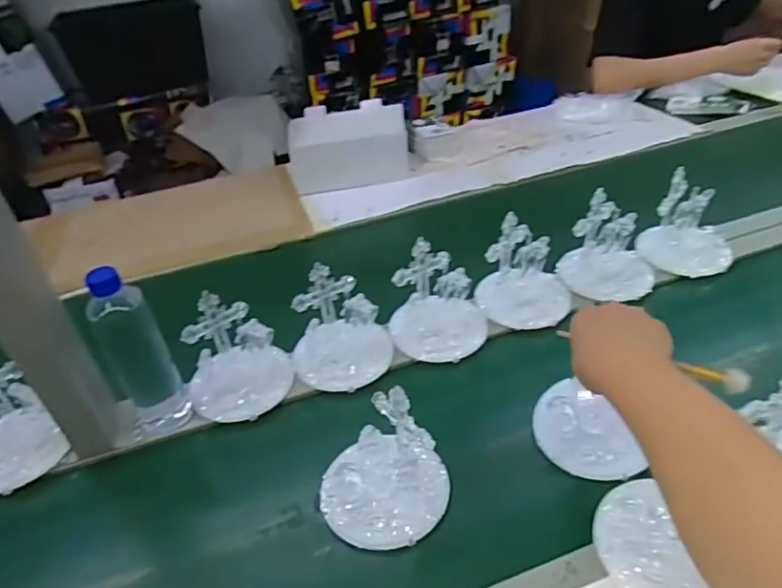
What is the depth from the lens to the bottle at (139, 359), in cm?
65.9
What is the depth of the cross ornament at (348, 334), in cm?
72.9
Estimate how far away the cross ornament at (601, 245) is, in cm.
83.3
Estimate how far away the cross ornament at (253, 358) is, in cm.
70.9
